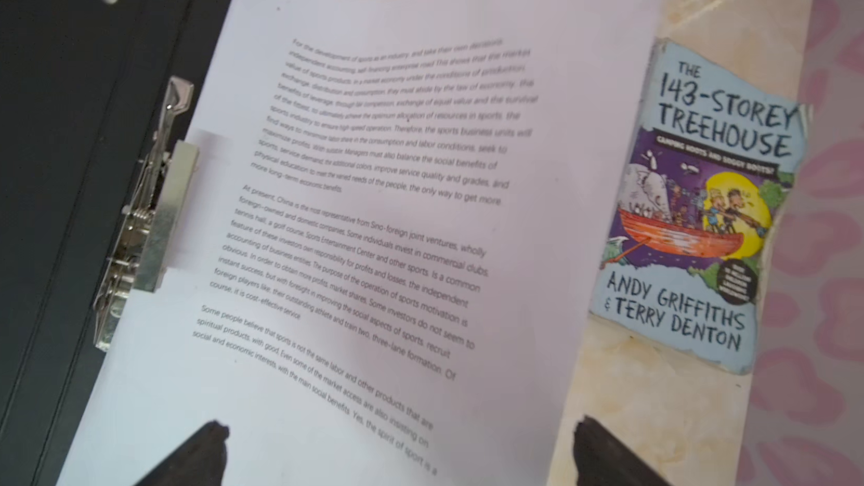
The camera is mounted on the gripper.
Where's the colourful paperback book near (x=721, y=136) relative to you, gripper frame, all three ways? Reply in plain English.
Estimate: 24.0 cm right, 3.6 cm up and 19.7 cm forward.
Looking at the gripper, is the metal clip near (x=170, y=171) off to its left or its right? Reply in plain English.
For the metal clip near (x=170, y=171), it's left.
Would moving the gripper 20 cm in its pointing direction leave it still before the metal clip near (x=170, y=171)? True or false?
false
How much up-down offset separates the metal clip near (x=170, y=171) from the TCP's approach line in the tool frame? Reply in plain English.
4.0 cm up in the wrist view.
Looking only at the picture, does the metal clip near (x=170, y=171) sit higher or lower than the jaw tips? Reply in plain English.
The metal clip near (x=170, y=171) is higher in the picture.
